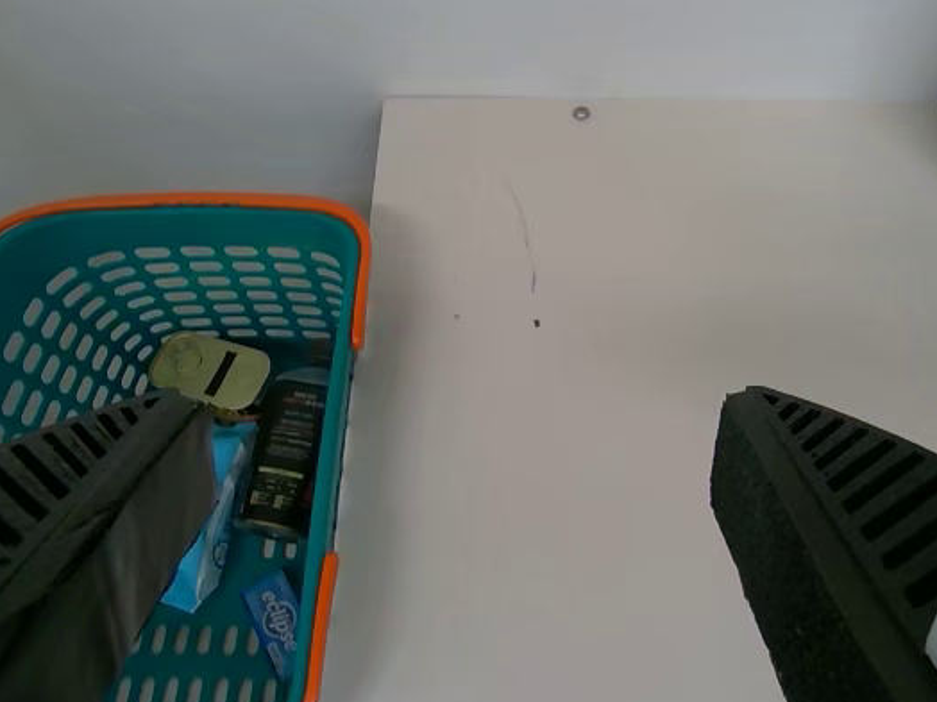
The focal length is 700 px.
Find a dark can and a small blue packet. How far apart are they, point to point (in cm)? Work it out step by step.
Dark can: pixel (279, 495), depth: about 52.0 cm
Small blue packet: pixel (270, 599), depth: about 52.6 cm
Difference in the image plane: about 8.1 cm
Depth difference = 52.6 - 52.0 = 0.6 cm
Total distance = sqrt(difference in the image plane^2 + depth difference^2) = sqrt(8.1^2 + 0.6^2) = 8.1 cm
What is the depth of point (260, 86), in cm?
58.3
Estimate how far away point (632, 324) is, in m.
0.500
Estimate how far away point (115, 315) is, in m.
0.570
